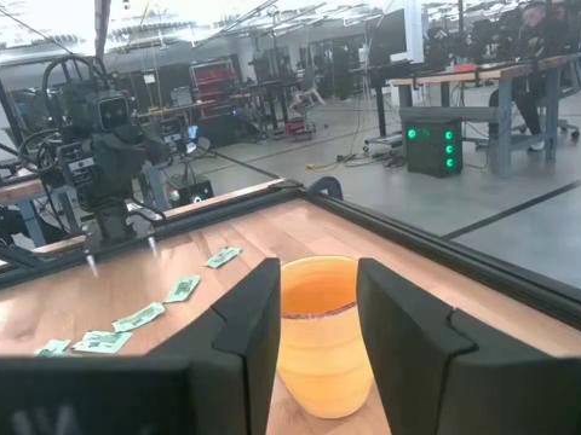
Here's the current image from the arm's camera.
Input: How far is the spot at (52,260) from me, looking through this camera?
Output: 67.2 centimeters from the camera.
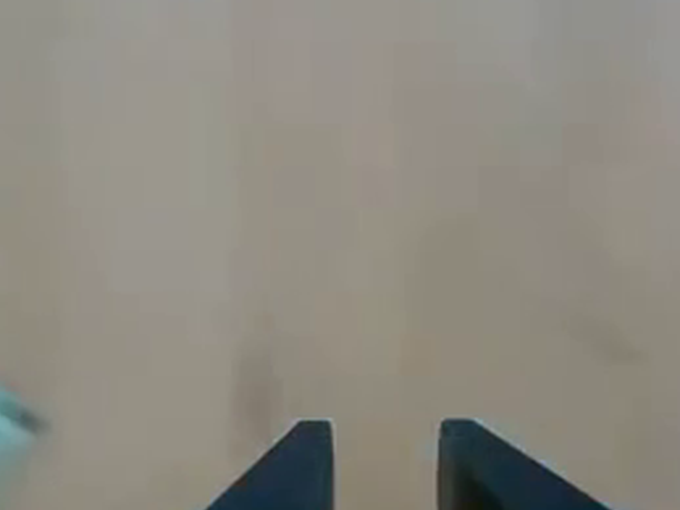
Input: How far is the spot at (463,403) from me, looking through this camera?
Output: 20.7 centimeters from the camera.
